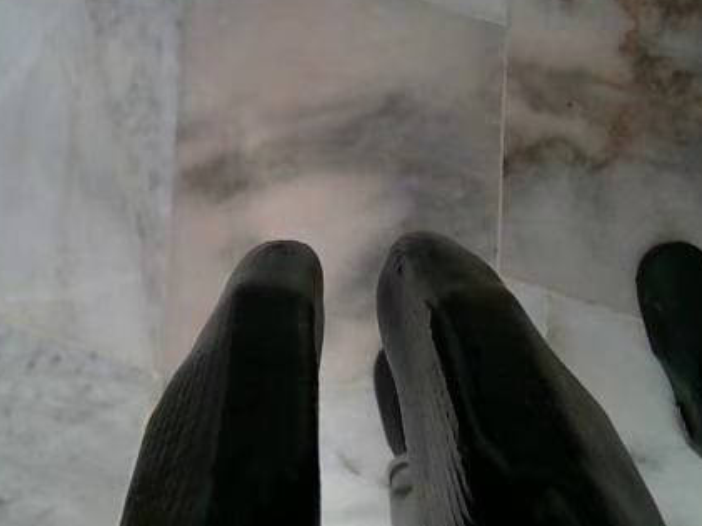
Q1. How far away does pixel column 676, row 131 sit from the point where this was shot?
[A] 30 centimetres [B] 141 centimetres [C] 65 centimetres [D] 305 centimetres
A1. [C]

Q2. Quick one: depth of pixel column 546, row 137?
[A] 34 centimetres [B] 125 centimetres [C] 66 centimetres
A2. [C]

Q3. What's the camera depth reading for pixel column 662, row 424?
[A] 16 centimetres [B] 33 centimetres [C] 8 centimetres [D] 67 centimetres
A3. [D]

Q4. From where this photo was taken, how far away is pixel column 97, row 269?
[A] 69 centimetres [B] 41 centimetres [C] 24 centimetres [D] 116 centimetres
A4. [A]

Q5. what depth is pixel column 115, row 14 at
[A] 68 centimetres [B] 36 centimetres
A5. [A]

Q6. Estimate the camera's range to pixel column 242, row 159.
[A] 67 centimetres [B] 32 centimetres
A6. [A]

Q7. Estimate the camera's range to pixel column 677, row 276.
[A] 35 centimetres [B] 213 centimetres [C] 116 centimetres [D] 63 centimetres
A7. [D]

